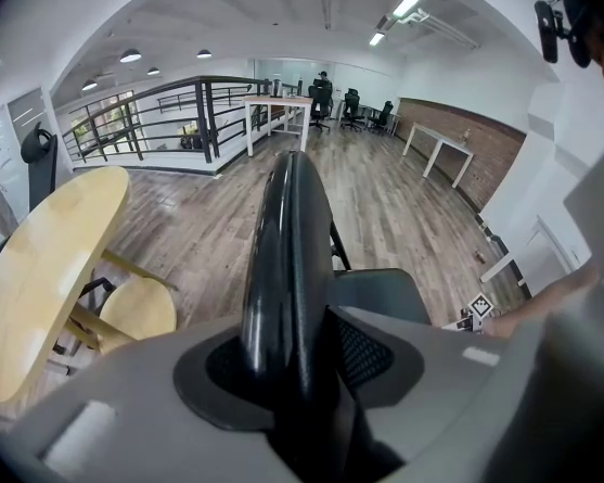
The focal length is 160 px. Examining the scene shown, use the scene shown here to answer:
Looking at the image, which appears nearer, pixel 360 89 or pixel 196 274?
pixel 196 274

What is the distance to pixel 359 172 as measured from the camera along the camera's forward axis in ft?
6.639

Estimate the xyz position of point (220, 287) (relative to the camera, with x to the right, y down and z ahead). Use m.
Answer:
(-0.446, 0.256, 0.835)

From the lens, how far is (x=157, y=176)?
4.916 ft

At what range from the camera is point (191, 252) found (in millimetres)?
945

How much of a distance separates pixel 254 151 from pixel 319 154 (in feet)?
3.201

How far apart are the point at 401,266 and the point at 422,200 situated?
1.281 metres

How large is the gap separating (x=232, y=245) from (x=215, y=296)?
352 millimetres

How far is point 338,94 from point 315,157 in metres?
5.031

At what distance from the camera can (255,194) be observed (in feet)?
4.630

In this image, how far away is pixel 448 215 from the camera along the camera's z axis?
1.638 meters

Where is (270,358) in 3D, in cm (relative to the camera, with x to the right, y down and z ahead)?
(-1.5, 5.8, 7.1)

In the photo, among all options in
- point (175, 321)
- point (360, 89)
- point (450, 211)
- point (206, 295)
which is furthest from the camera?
point (360, 89)

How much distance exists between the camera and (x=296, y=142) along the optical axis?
8.416 ft

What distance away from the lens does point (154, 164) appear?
153.5cm

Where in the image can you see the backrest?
(287, 272)

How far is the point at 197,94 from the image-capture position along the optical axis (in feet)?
3.350

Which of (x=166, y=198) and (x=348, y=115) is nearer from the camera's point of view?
(x=166, y=198)
